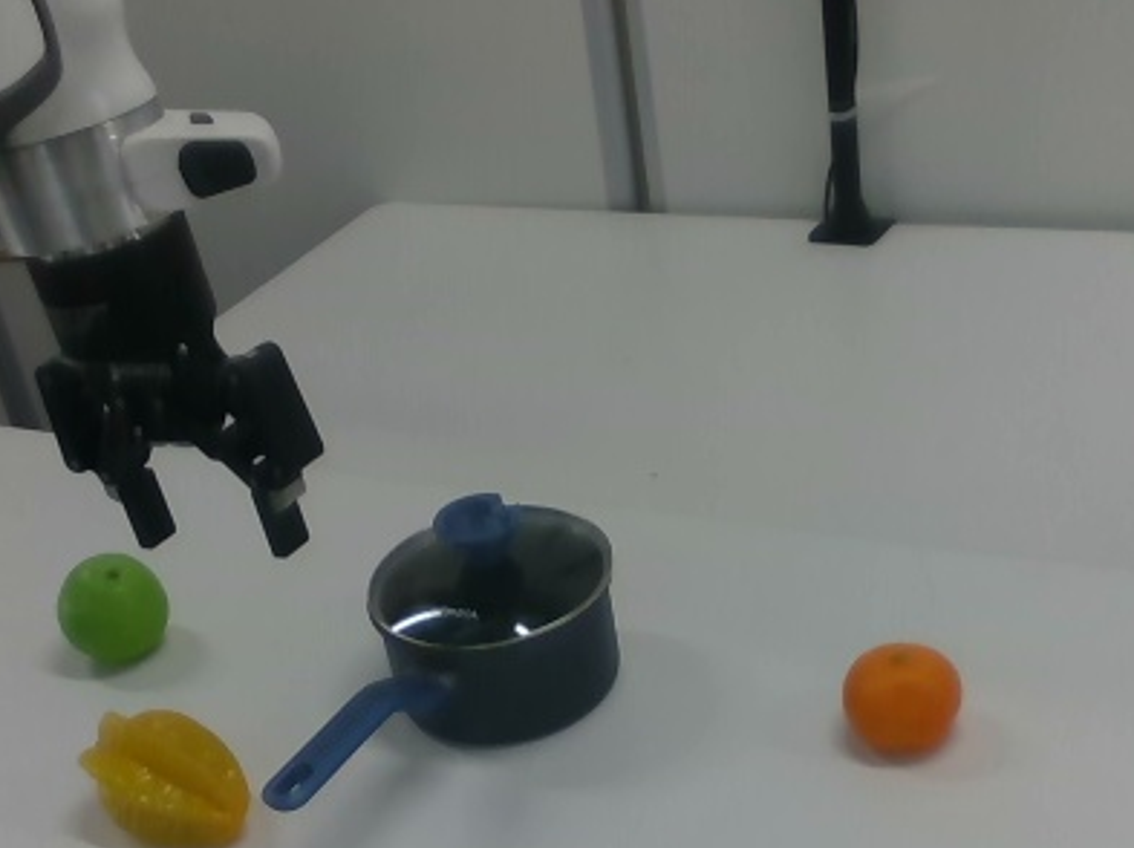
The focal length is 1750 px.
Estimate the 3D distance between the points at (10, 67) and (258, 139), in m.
0.12
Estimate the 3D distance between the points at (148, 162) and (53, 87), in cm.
5.0
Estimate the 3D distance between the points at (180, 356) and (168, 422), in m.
0.03
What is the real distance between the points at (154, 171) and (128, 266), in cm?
4.4
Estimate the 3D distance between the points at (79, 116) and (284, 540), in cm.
21.6
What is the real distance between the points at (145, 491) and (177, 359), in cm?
10.7
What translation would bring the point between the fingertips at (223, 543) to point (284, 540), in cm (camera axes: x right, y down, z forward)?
3.7, 0.0, -3.5
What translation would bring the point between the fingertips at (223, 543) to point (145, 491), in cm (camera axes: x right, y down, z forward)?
-4.2, -2.7, 1.2
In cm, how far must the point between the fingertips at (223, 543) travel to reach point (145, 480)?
5.4
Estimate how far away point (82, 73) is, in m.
0.74
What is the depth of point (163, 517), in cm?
90.4
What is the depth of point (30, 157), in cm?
74.5
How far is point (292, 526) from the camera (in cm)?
84.1
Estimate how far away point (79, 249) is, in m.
0.78
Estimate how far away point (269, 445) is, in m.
0.81
